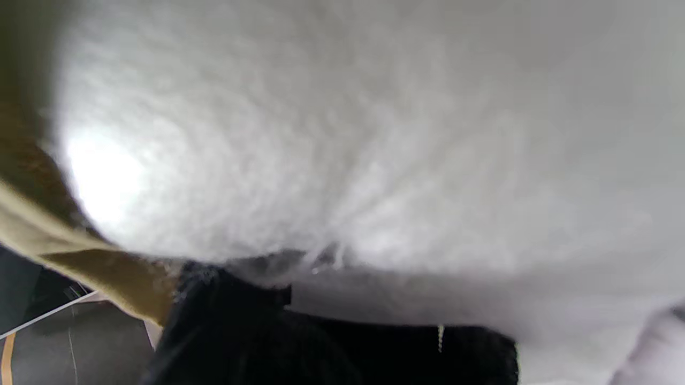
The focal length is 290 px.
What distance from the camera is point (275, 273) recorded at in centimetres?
7.2

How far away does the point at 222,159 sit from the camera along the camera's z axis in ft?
0.183

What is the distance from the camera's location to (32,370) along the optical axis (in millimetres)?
668

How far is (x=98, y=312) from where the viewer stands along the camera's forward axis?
78.4cm

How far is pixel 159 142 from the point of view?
0.181 feet

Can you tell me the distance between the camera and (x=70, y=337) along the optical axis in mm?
729

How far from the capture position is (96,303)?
2.646ft

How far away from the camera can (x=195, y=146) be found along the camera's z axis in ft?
0.180

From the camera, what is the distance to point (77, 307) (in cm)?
80.1

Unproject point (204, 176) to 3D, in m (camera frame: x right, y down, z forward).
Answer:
(-0.026, -0.005, 0.057)
